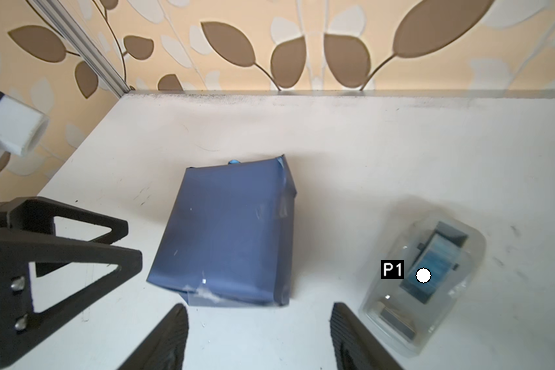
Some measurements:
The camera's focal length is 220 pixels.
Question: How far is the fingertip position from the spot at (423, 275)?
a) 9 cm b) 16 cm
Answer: b) 16 cm

